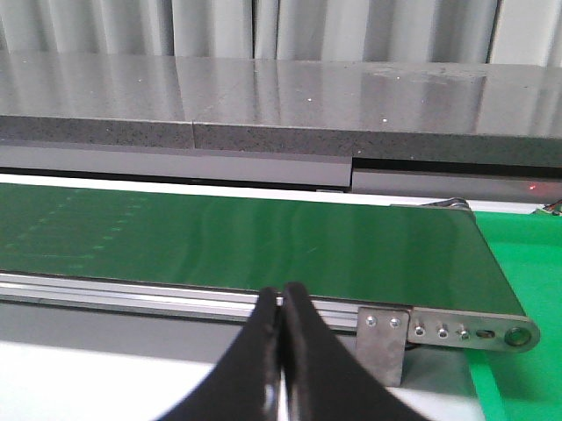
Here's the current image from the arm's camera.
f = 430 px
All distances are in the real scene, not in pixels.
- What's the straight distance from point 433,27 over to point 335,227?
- ~0.915m
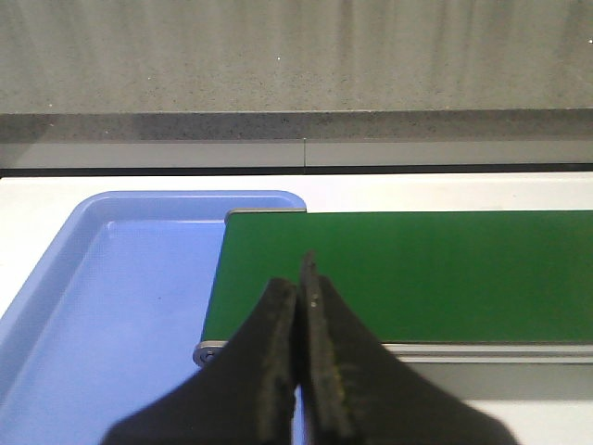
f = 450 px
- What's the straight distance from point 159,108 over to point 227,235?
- ~0.244m
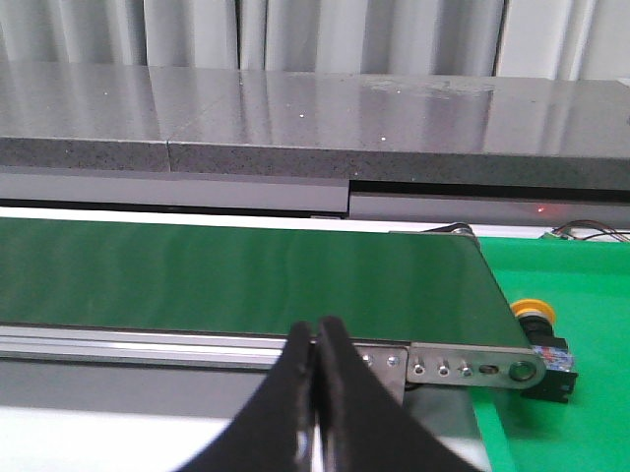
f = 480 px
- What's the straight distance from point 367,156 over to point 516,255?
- ~0.199m
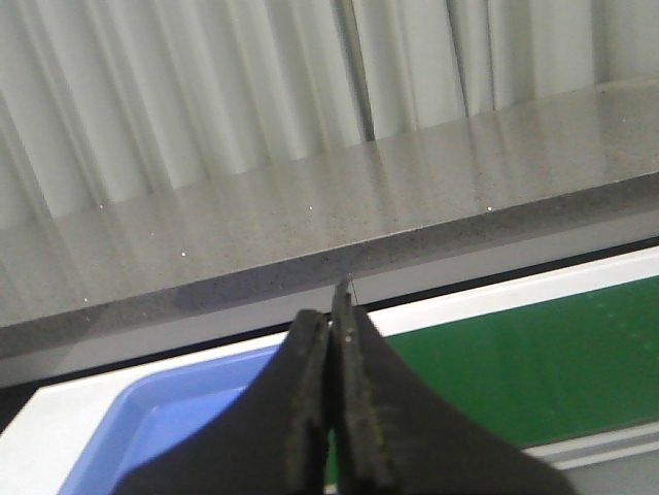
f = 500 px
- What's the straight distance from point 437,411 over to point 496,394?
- ~0.299m
